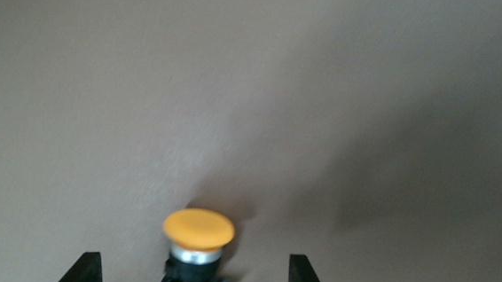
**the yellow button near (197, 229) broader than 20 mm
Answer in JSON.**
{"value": true}

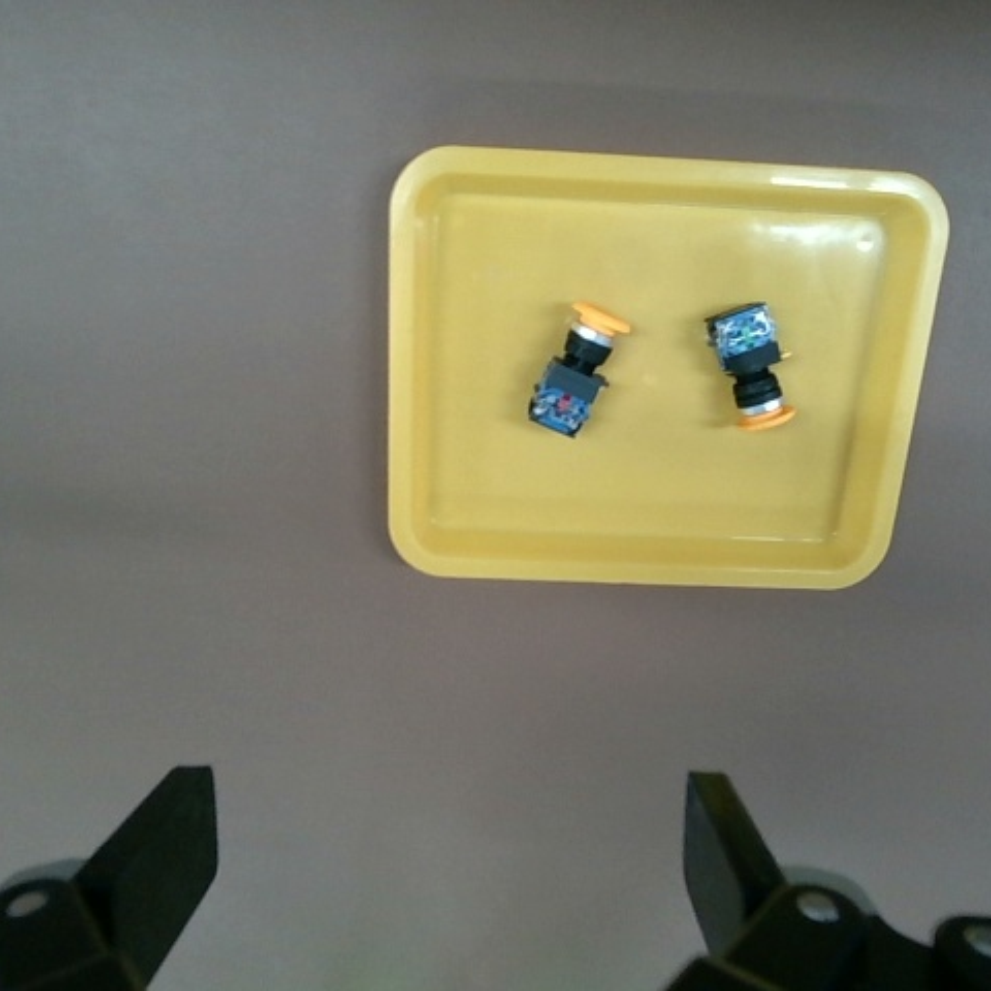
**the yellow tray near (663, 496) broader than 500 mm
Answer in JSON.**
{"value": false}

